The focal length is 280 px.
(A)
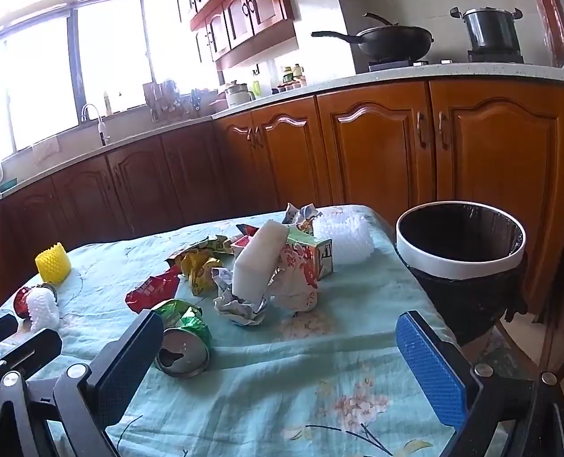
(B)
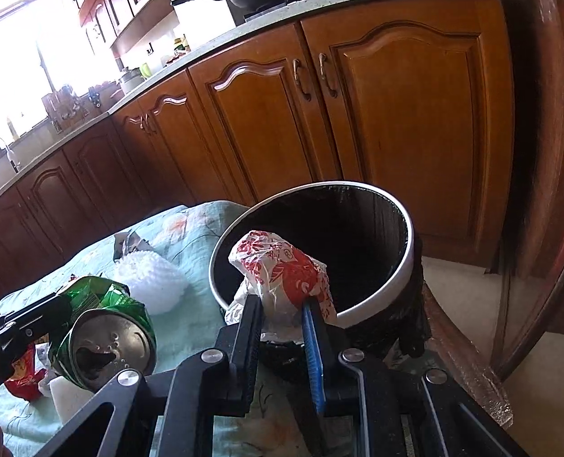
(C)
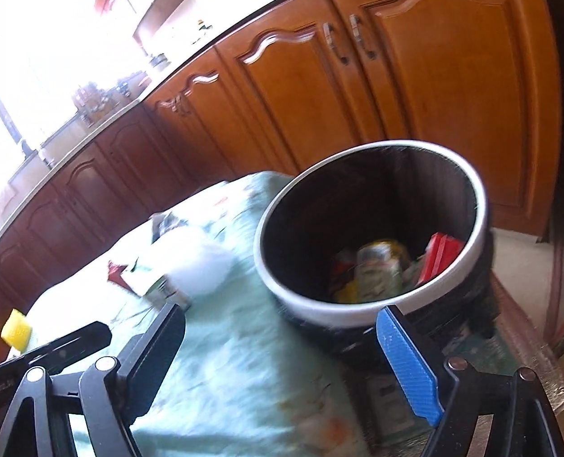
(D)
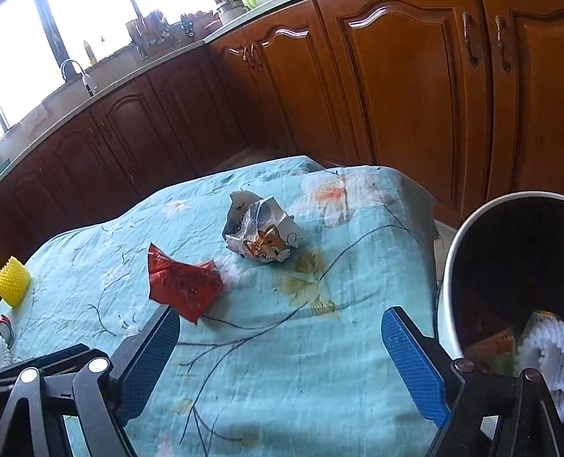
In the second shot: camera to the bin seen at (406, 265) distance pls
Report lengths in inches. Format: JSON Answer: {"value_in": 7.7}
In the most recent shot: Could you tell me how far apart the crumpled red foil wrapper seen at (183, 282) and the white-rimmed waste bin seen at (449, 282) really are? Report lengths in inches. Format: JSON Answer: {"value_in": 7.5}
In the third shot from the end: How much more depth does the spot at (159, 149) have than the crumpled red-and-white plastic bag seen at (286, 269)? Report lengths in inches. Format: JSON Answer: {"value_in": 43.5}
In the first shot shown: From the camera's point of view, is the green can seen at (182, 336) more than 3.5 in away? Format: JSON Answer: {"value": true}
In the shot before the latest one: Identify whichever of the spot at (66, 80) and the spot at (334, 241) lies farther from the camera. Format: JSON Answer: {"value": "spot at (66, 80)"}
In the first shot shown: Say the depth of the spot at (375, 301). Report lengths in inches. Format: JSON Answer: {"value_in": 10.9}
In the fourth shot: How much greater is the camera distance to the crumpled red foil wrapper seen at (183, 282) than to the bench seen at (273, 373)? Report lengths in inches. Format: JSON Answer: {"value_in": 1.9}
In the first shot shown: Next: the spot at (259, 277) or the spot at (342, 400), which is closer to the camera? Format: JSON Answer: {"value": "spot at (342, 400)"}
